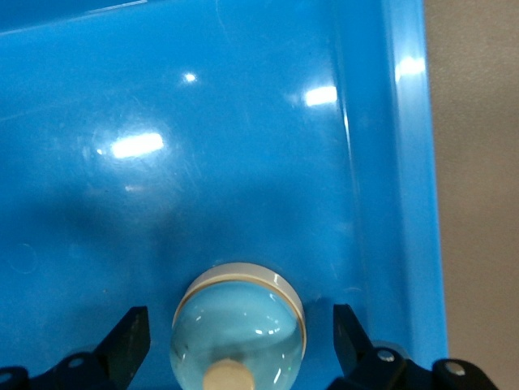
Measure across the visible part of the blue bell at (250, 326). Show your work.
True size: about 6.0 cm
Edges: (172, 326), (305, 326)
Size in pixels = 305 - 172 = 133 px
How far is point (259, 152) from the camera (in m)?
0.147
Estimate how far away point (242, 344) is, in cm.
12.6
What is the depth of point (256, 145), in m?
0.146
